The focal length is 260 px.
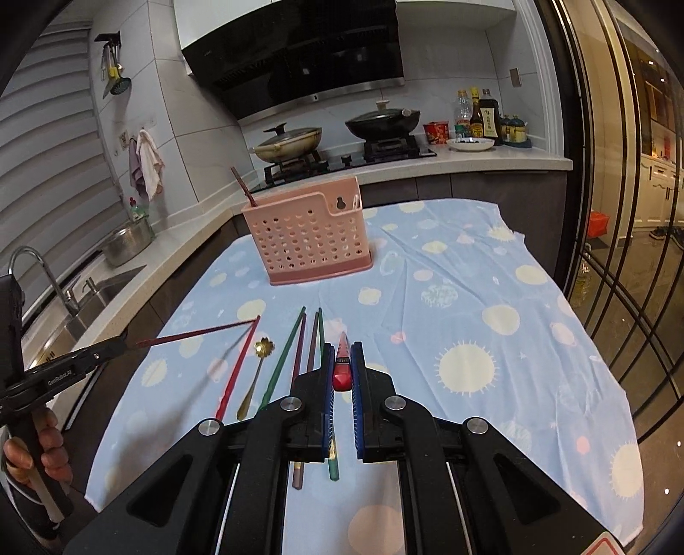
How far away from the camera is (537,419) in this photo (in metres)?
0.173

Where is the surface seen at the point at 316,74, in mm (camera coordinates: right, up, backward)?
(-131, 1007, -953)

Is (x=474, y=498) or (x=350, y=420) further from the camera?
(x=350, y=420)

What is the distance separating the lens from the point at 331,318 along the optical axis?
0.361 m

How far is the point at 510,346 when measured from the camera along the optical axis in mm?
250

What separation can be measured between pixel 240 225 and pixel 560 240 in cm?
133.2

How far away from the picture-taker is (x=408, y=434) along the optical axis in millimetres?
59

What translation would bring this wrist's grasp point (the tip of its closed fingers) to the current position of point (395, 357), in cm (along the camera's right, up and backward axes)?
(5.6, -4.2, -15.5)

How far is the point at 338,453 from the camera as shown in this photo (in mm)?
207

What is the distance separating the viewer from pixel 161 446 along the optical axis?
225 mm

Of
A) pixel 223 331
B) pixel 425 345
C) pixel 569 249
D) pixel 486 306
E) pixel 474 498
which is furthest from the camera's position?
pixel 569 249

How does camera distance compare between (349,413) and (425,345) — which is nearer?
(349,413)

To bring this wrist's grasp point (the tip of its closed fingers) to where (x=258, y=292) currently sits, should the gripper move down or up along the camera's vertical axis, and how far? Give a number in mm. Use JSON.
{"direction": "up", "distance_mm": 27}

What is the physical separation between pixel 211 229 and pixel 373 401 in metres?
0.885

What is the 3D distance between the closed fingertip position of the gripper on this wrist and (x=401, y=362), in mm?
166

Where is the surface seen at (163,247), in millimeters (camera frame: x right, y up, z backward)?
(-596, 132, -724)

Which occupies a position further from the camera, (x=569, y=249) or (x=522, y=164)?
(x=569, y=249)

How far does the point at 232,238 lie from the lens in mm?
934

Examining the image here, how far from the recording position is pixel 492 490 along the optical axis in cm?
3.8

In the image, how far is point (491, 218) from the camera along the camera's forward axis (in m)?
0.500

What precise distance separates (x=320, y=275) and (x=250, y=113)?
121.3cm

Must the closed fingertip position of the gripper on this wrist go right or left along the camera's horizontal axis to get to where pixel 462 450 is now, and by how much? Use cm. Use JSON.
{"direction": "right", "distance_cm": 3.1}

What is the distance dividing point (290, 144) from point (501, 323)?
100.2 centimetres

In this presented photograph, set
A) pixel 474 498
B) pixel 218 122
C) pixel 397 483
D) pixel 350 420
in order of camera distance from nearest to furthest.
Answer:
pixel 474 498
pixel 397 483
pixel 350 420
pixel 218 122

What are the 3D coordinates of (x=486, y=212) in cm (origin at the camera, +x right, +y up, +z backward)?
(32.8, 17.2, -52.9)

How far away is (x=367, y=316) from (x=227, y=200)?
97.4 centimetres

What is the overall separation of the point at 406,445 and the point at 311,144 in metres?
1.162
